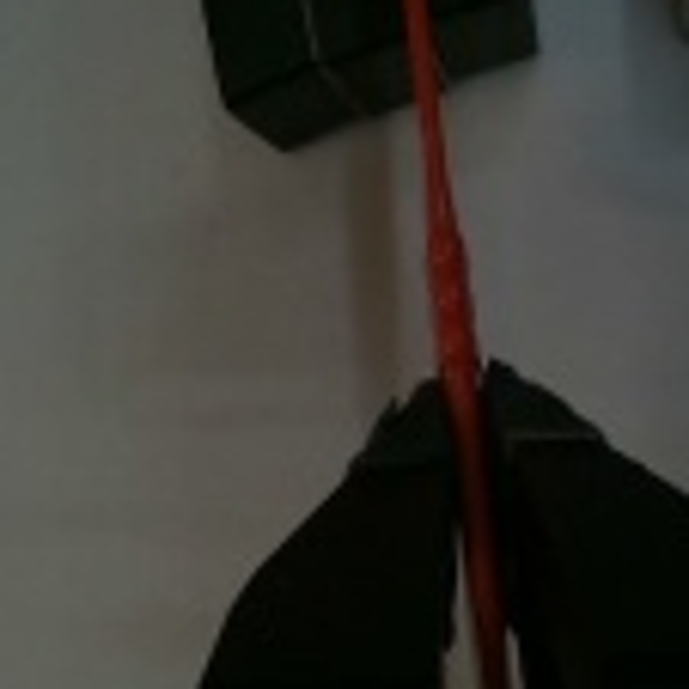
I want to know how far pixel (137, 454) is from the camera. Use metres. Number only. 0.240
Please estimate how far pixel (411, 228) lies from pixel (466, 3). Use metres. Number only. 0.051
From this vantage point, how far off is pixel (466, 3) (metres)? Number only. 0.181
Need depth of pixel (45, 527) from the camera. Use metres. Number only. 0.246
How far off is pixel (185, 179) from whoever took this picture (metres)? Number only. 0.239
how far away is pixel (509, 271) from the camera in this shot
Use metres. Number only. 0.216
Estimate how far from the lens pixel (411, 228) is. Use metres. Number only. 0.223
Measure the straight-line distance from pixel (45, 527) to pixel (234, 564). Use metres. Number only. 0.050
